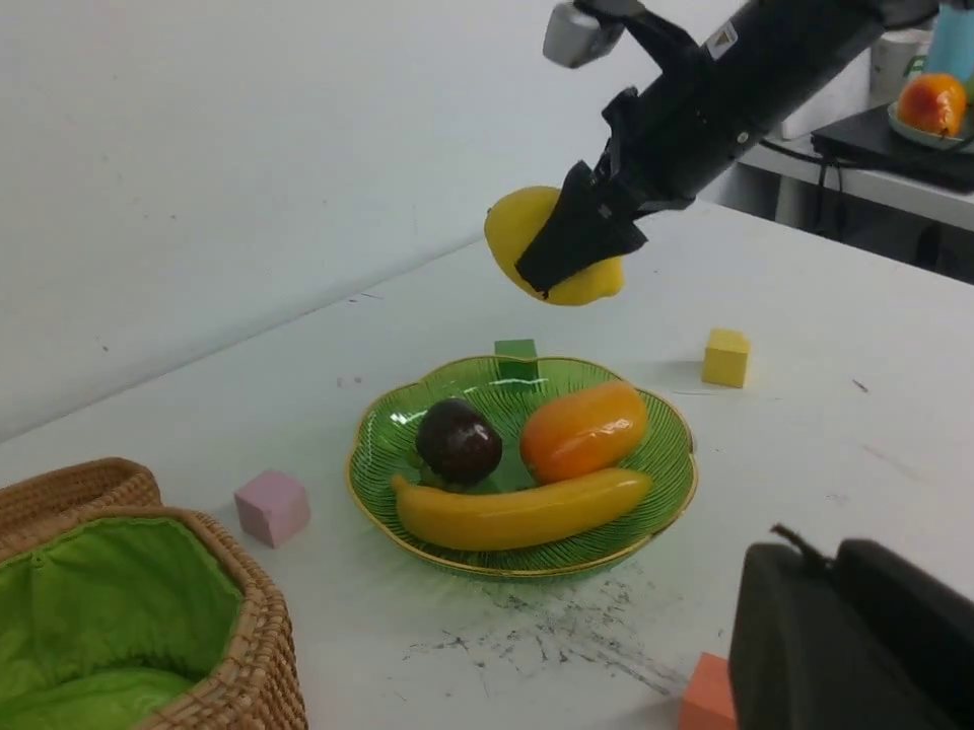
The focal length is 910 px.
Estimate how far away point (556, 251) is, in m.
0.542
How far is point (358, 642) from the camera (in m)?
0.565
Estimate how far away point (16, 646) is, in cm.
48.1
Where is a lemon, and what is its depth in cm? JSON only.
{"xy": [519, 214], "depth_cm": 55.2}
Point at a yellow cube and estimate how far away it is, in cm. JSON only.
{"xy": [727, 343], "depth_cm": 77.8}
